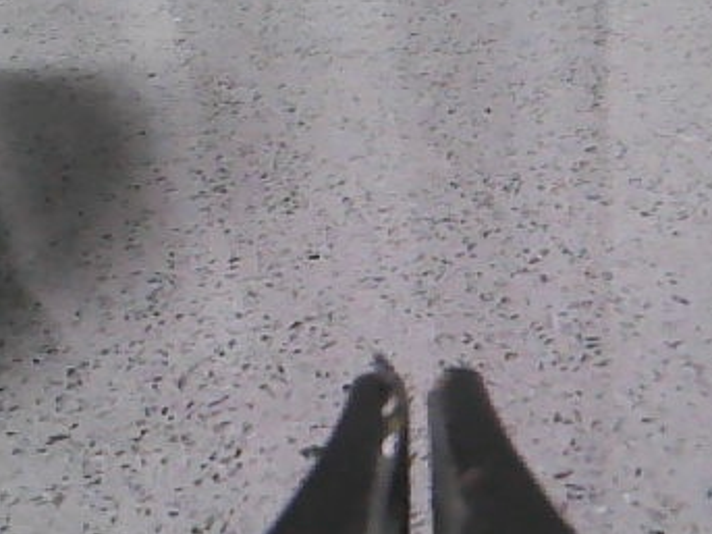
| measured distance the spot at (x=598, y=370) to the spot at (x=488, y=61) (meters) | 0.16 |
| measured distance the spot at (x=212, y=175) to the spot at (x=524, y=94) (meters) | 0.10 |
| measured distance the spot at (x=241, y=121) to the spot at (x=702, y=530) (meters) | 0.20 |
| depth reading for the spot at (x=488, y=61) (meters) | 0.34 |
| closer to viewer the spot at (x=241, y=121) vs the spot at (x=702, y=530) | spot at (x=702, y=530) |
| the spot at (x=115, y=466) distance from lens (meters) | 0.21 |
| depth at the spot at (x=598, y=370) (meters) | 0.21 |
